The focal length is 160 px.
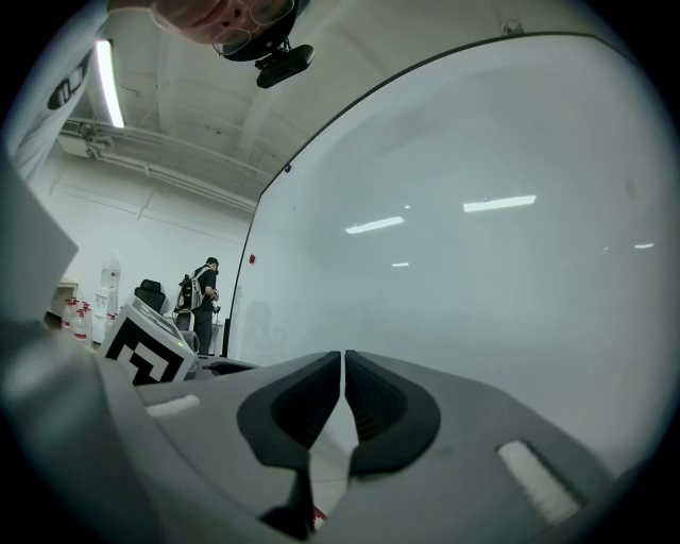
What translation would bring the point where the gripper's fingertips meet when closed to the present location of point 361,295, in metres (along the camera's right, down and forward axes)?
(0.027, -0.029, 0.045)

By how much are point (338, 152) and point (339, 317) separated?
27.8 cm

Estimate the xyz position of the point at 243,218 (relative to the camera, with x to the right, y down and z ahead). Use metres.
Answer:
(-1.877, -1.011, 2.756)

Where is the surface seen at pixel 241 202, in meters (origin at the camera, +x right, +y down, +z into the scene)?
(-1.718, -1.183, 2.406)

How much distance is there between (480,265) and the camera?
8.7cm

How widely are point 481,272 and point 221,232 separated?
339.3cm

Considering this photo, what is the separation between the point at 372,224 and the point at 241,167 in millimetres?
3176

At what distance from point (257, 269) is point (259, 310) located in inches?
4.93

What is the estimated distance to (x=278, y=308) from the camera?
267 millimetres

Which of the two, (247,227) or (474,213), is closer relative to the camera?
(474,213)

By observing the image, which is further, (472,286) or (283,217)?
(283,217)

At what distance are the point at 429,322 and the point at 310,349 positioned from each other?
143mm

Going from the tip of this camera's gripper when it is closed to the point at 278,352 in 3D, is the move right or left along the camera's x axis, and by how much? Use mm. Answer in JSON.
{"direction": "left", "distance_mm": 95}

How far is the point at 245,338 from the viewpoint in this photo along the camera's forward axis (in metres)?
0.372

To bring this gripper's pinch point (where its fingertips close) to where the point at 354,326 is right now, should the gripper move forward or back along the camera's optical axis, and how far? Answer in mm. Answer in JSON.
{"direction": "forward", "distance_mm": 42}

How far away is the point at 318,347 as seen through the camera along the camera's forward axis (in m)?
0.177

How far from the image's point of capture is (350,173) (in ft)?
0.694

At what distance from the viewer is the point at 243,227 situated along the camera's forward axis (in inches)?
108.53

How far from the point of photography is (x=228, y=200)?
2.315 m

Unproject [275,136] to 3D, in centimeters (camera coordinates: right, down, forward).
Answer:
(-105.8, -218.0, 205.5)

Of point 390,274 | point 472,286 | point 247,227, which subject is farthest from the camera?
point 247,227

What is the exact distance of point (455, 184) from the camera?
0.108 metres

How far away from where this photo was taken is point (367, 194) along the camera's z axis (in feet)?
0.584

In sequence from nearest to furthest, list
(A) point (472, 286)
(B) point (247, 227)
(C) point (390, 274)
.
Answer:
(A) point (472, 286) → (C) point (390, 274) → (B) point (247, 227)

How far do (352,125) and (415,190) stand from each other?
0.239 m

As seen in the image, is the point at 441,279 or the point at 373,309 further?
the point at 373,309

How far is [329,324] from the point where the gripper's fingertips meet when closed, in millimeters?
66
